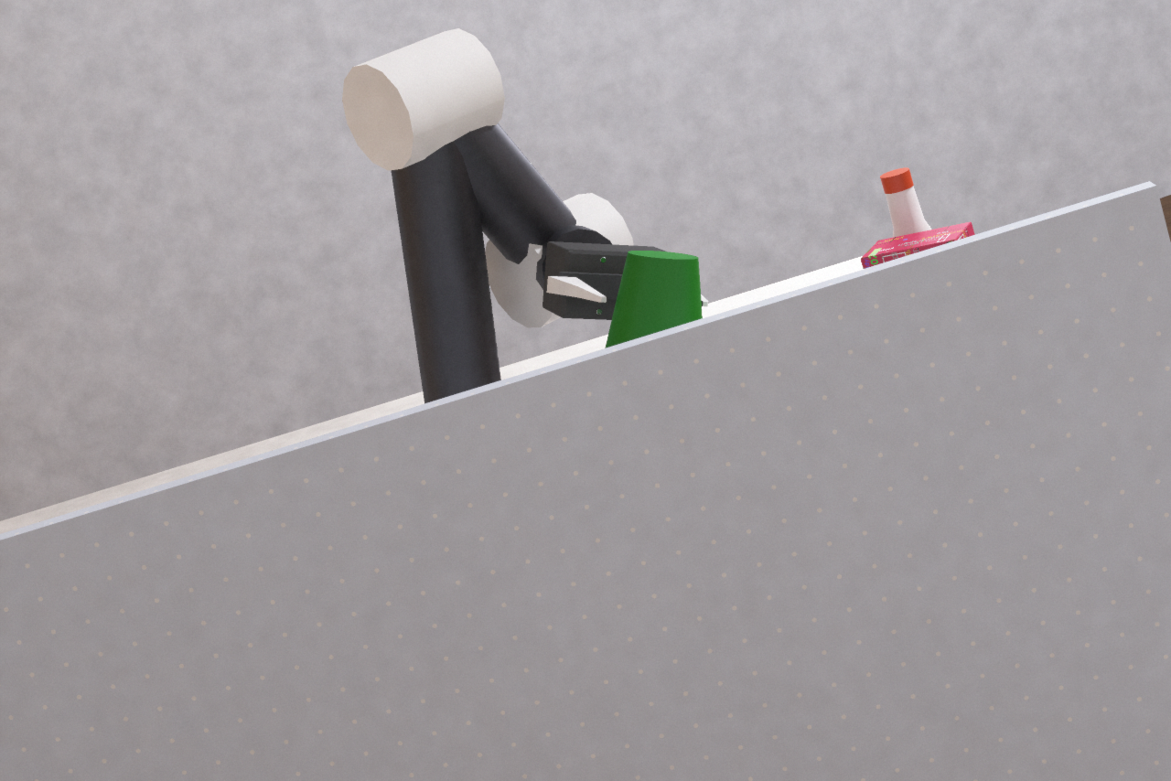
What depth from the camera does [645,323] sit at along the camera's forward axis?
1.815 meters

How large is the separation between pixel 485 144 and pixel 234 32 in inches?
124.54

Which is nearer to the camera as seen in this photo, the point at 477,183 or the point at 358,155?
the point at 477,183

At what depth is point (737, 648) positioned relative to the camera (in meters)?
1.806

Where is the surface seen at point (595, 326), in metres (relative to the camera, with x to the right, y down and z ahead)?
(0.022, -0.148, 5.281)

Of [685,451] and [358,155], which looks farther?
[358,155]

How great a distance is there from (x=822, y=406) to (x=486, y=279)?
0.415 meters

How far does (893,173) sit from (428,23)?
115.14 inches

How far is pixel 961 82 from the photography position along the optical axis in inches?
208.17

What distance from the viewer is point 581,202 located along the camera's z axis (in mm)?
2116

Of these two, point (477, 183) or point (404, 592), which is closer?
point (404, 592)

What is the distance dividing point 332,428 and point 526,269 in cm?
99.8

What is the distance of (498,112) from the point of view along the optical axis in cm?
198.9

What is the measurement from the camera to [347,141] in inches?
201.27

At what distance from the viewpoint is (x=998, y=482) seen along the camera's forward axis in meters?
1.776

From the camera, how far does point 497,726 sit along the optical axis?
1.819 metres

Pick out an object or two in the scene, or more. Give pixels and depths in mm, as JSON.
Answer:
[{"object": "cup", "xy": [655, 294], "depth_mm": 1814}]

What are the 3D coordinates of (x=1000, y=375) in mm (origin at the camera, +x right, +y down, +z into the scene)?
(316, -11, 1754)
